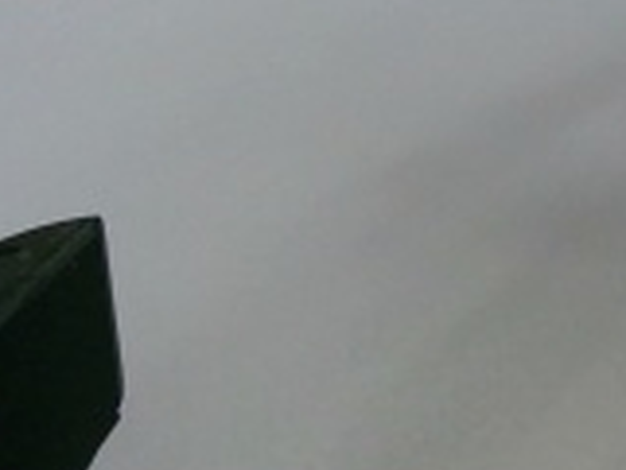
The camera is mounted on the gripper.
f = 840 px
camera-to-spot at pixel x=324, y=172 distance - 34.7 cm.
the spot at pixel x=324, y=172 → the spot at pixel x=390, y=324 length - 8.4 cm.
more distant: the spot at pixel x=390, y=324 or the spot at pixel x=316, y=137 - The spot at pixel x=316, y=137.
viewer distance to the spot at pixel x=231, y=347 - 27.8 cm.
